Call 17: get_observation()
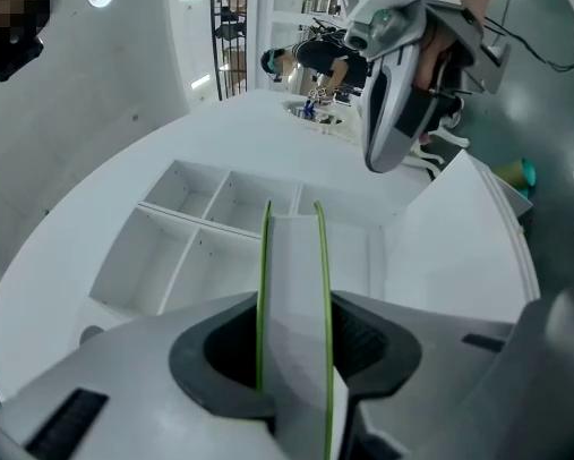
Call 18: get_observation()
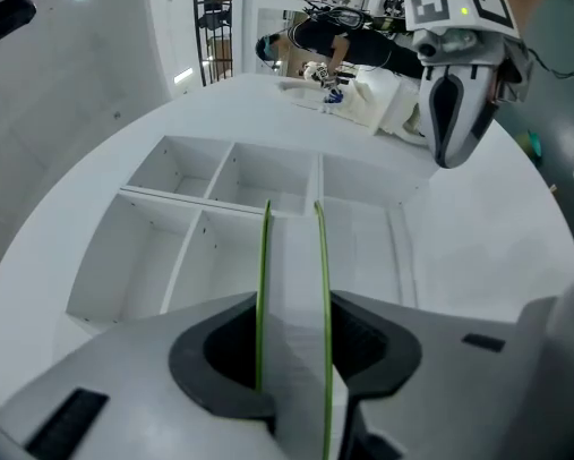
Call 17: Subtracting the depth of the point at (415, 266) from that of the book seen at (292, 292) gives -495 mm.
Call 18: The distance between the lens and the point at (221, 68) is 2950 mm.
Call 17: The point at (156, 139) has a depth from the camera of 1127 mm.
